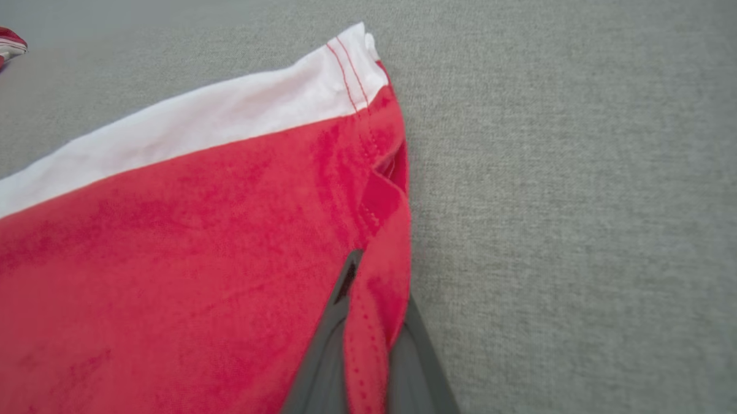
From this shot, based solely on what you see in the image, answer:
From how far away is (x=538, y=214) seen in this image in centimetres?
9.5

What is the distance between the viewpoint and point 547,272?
0.09 meters

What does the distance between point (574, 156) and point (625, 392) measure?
7.0 centimetres

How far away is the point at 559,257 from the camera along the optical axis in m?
0.09

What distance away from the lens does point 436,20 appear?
0.16 metres

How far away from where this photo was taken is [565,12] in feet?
0.47

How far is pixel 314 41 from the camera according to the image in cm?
16.8

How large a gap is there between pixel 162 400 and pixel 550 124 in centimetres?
15.7

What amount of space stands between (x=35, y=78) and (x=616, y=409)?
41.3 centimetres

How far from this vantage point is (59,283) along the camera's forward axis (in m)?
0.11

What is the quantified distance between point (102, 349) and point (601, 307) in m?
0.15

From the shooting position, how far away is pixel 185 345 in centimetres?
9.3

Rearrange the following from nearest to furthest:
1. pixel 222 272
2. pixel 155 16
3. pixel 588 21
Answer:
pixel 222 272, pixel 588 21, pixel 155 16

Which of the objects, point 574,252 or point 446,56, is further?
point 446,56

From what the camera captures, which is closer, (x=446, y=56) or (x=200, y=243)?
(x=200, y=243)

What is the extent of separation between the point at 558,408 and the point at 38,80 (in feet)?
1.28

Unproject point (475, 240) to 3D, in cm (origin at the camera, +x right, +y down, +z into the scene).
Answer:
(3.3, 1.1, 9.5)

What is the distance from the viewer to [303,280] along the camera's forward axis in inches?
3.71

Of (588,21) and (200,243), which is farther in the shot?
(588,21)

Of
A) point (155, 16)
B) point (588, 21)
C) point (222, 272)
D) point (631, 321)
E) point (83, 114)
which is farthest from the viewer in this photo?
point (155, 16)

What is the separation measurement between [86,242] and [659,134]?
0.22 m

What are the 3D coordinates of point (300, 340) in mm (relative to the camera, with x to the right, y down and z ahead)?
(-19, 38, 86)

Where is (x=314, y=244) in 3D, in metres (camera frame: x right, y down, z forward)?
(-0.018, 0.012, 0.099)
